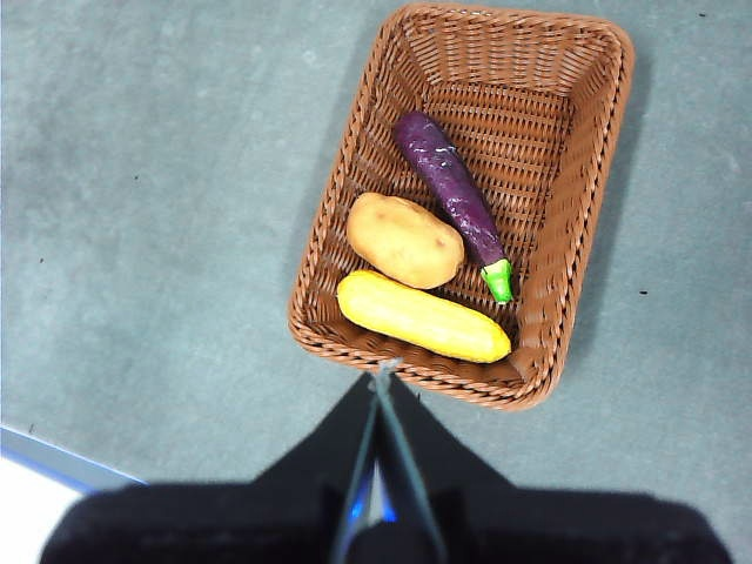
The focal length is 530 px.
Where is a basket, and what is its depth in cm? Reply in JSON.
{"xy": [514, 141], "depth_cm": 43.8}
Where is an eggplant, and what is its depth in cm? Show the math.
Pixel: (449, 189)
Edges: (407, 114), (511, 284)
Apparent span = sqrt((511 - 407)**2 + (284 - 114)**2) = 199 px
Actual span ~ 15.5 cm
Distance from the camera = focal length * actual span / apparent span = 530 * 15.5 / 199 = 41.3 cm
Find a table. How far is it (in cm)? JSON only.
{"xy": [154, 176], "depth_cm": 50.6}
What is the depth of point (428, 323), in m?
0.372
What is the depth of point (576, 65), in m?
0.409
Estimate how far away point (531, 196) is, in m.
0.422
